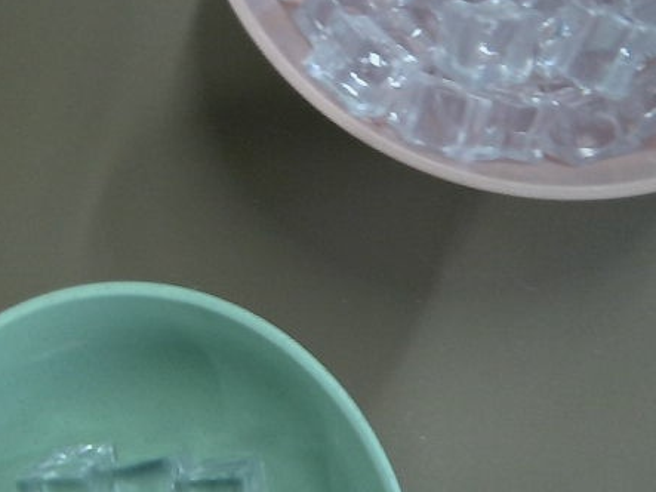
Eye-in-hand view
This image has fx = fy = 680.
**Question:** More than 14 cm between the camera and the point at (x=94, y=11)? (yes/no)
**Answer:** yes

**Question:** distance from camera to the point at (x=345, y=248)? Report lengths in cm.
**Answer:** about 27.9 cm

**Question:** camera to the point at (x=111, y=479) longer than camera to the point at (x=123, y=243)? (yes/no)
**Answer:** no

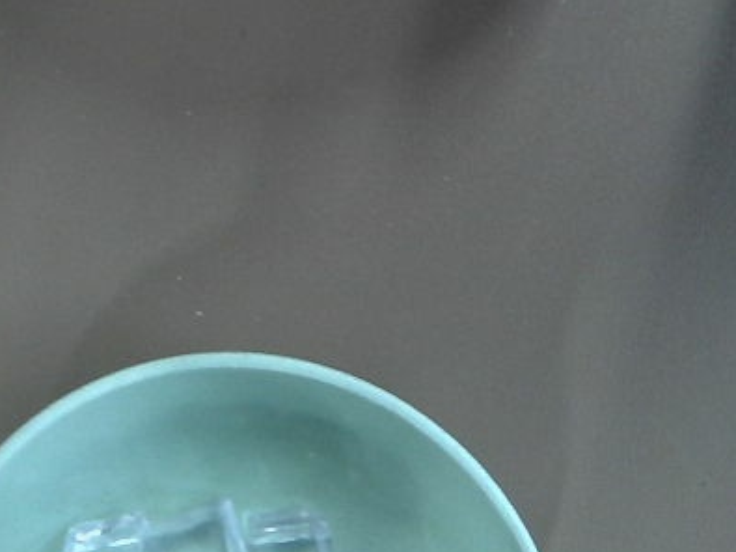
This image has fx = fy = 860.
**Question:** More than 36 cm between the camera and the point at (x=47, y=515)? (yes/no)
**Answer:** no

**Question:** distance from camera to the point at (x=623, y=413)? Report lengths in cm.
**Answer:** about 23.3 cm

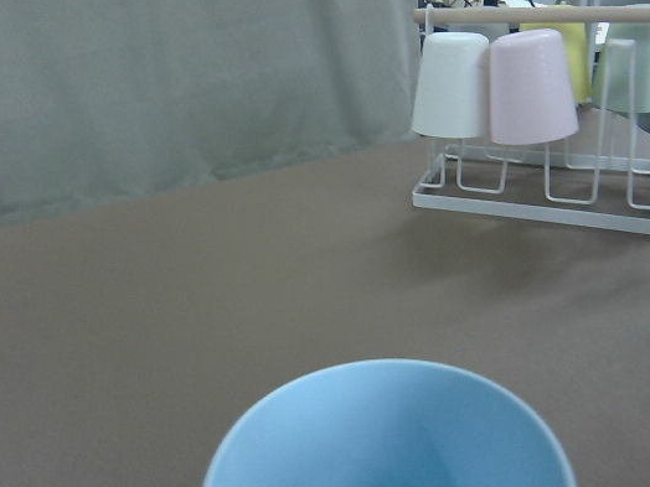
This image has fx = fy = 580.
**Question:** More than 20 cm between the camera and the point at (x=303, y=236)? (yes/no)
**Answer:** yes

**Question:** distance from camera to the point at (x=532, y=467)? Report lengths in cm.
**Answer:** about 14.8 cm

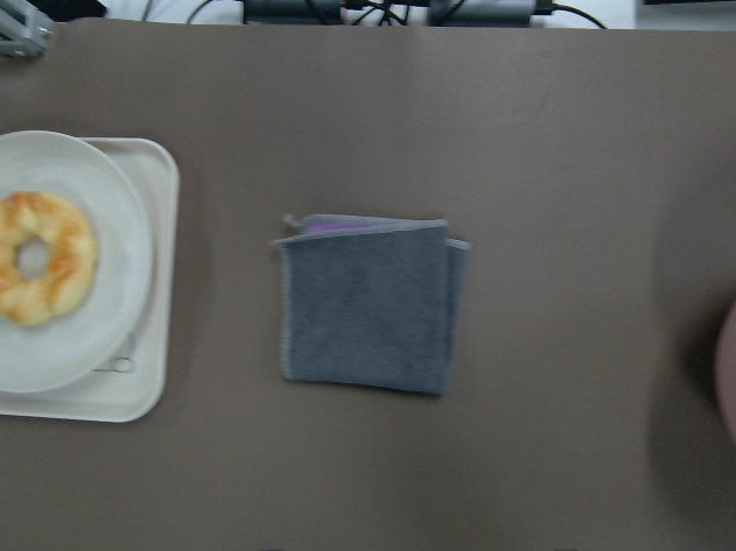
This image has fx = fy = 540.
**Question:** More than 20 cm between the camera and the point at (x=203, y=426)? (yes/no)
**Answer:** yes

**Question:** distance from camera to the point at (x=183, y=277)? Report lengths in cm.
**Answer:** about 42.7 cm

